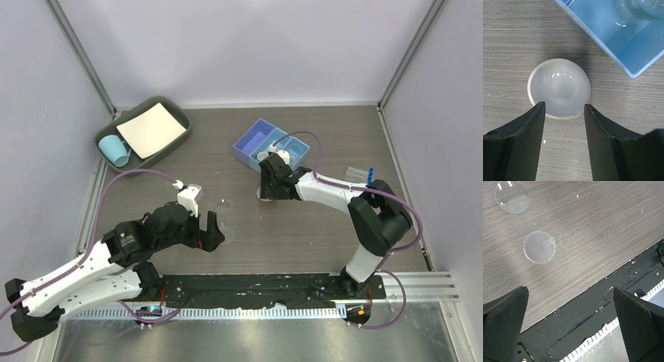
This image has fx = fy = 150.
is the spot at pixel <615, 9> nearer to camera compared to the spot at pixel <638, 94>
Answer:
yes
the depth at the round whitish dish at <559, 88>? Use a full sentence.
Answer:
The distance between the camera and the round whitish dish at <559, 88> comes out to 16.2 cm.
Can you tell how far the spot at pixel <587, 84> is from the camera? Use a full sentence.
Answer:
The camera sees the spot at pixel <587, 84> at a depth of 15.3 cm.
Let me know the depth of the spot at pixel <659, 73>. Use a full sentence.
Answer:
The camera sees the spot at pixel <659, 73> at a depth of 15.7 cm.
